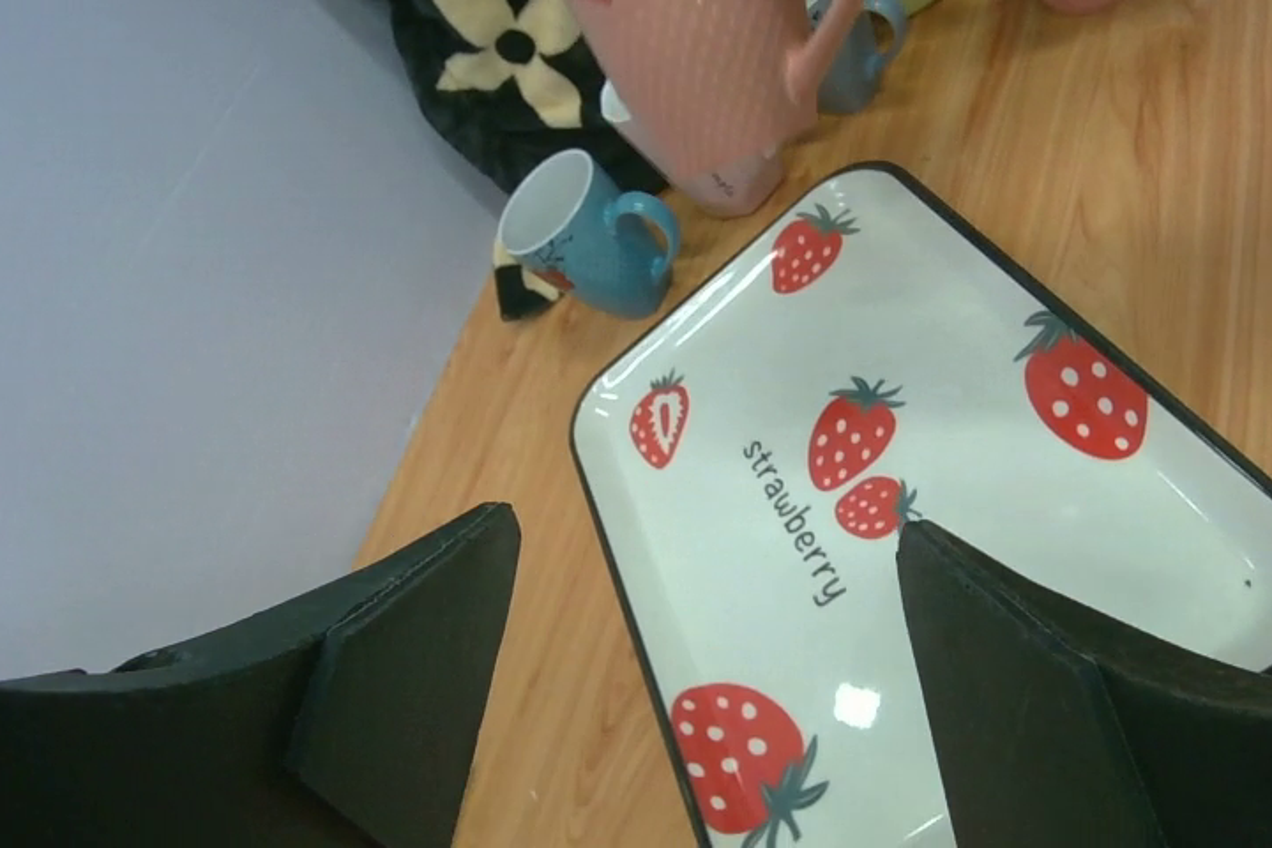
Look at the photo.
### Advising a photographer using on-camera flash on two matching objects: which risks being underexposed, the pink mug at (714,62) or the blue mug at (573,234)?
the blue mug

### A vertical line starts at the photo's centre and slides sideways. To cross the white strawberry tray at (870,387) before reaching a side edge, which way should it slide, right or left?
right

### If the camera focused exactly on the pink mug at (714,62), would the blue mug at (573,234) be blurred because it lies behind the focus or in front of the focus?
behind the focus

